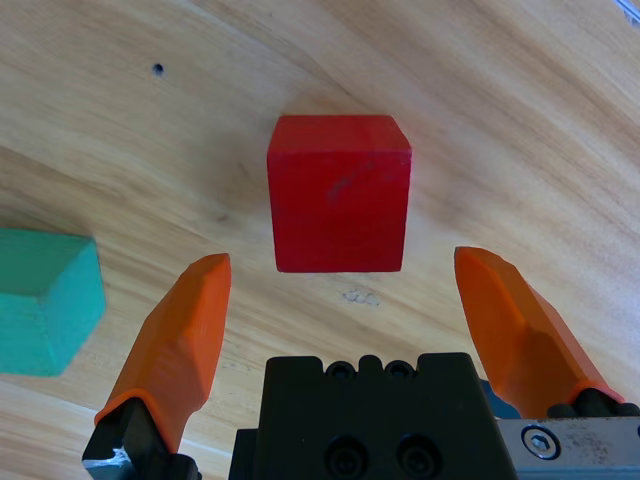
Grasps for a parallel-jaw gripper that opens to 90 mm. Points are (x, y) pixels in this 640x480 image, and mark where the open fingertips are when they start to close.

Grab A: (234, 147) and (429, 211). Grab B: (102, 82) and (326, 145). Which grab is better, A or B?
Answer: A

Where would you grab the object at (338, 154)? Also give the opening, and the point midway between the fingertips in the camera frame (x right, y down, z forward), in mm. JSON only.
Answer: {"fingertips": [[249, 178], [423, 177]], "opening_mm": 62, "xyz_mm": [6, -23, 140]}

